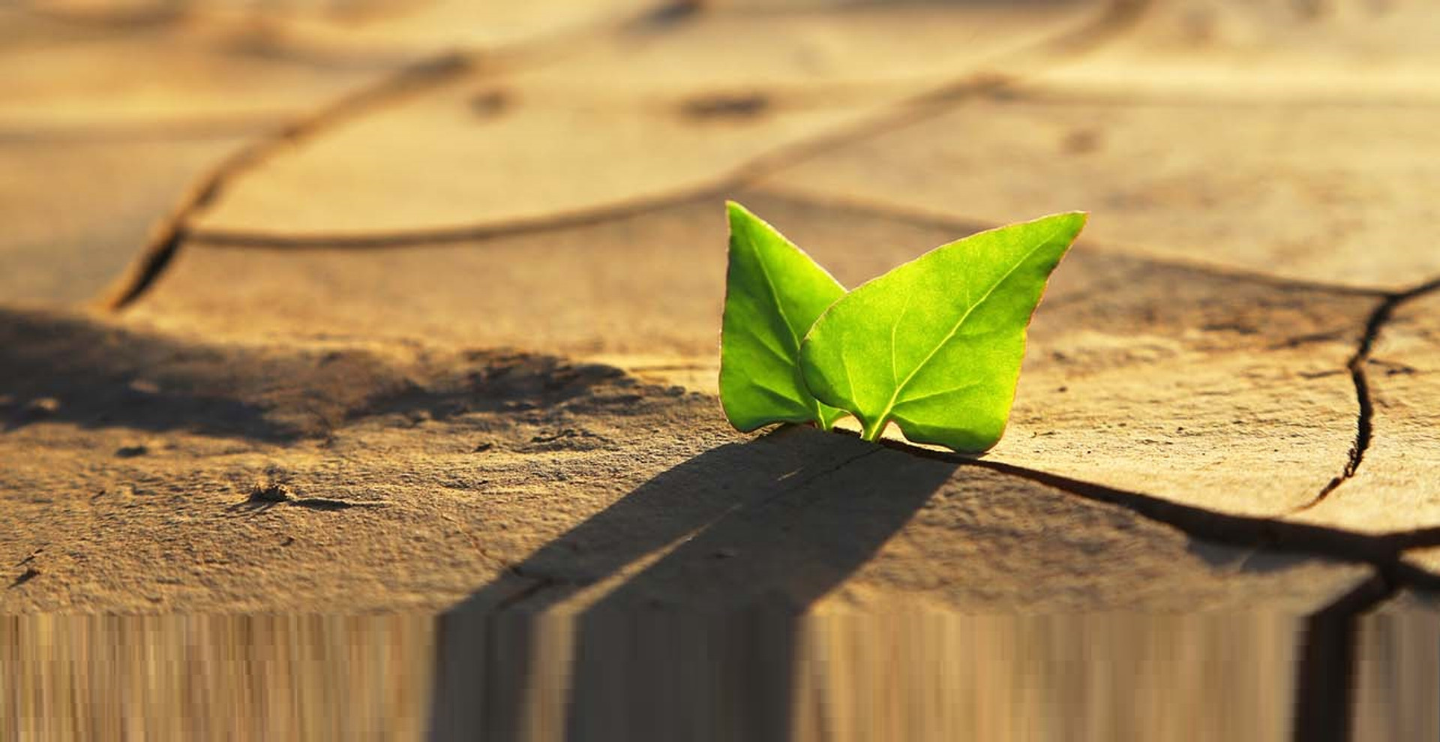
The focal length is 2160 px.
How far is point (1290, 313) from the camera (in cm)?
36.5
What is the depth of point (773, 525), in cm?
30.2
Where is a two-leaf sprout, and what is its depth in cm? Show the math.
Pixel: (884, 334)
Edges: (720, 352), (1031, 314)
Size in pixels = √((1031 - 720)² + (352 - 314)²) = 313 px
Physical size ≈ 4.5 cm
Depth = focal length · physical size / size in pixels = 2160 · 4.5 / 313 = 31.1 cm
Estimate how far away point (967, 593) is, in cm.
29.0
